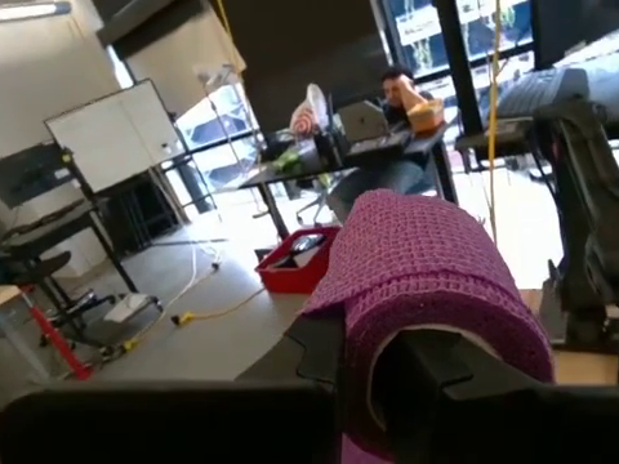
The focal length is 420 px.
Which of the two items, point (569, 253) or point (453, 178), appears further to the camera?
point (453, 178)

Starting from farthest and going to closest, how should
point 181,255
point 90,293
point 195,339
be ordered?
point 181,255, point 90,293, point 195,339

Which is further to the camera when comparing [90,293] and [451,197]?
[90,293]

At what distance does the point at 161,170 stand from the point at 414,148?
3385 mm

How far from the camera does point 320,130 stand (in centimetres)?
234.3

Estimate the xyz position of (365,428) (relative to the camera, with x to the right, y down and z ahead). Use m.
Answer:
(0.012, 0.041, 0.086)

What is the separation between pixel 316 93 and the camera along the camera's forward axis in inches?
130.82

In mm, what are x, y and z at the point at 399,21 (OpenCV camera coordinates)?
(660, -1551, 3057)

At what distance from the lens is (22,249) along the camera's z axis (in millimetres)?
2855

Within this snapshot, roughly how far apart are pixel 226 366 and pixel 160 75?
3.155 metres

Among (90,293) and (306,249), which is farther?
(90,293)

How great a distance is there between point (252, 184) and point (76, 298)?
2.338 meters

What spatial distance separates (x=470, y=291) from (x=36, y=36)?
4.804 meters

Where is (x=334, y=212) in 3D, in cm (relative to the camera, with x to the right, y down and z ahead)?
(17.1, -13.4, 284.1)

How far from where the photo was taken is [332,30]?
3260mm

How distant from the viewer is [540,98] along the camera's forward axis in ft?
3.338

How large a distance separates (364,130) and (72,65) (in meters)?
3.179

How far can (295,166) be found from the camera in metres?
2.594

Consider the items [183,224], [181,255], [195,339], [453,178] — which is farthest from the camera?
[183,224]

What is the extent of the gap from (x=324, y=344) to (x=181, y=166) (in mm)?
4853

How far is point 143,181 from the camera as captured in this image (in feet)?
15.236

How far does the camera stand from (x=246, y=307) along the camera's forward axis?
9.561 feet

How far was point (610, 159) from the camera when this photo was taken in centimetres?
48.4
